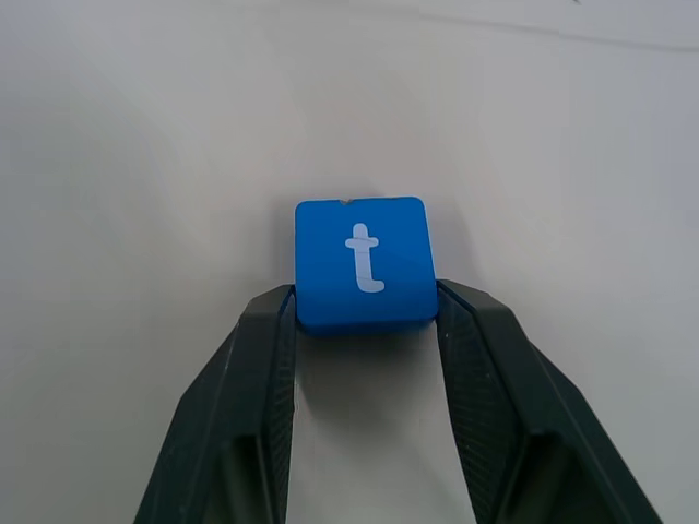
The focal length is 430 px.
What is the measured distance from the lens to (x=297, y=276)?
9.9 cm

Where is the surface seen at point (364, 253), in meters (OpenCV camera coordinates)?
(0.005, -0.002, 0.100)

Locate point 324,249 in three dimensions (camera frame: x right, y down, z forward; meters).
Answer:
(-0.004, -0.003, 0.101)

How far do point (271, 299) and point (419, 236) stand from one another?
0.127ft

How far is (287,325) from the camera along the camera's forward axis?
82 mm

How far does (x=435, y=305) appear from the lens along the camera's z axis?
95 mm

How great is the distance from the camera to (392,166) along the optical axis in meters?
0.134

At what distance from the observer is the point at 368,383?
10.9 centimetres

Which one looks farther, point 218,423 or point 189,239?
point 189,239

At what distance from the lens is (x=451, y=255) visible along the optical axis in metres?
0.121

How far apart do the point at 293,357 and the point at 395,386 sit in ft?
0.111

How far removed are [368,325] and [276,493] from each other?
0.127 feet

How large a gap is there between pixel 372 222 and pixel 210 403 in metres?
0.057

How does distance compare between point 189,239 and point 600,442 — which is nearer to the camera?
point 600,442

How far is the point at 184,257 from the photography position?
0.121 m

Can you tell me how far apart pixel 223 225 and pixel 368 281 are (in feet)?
0.168

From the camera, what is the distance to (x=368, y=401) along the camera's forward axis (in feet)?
0.349

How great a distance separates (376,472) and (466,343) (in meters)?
0.041

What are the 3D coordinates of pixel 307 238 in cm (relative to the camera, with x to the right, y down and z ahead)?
(-0.9, -0.6, 10.3)

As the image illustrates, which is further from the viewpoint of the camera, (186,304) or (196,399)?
(186,304)

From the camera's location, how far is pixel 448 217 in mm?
127
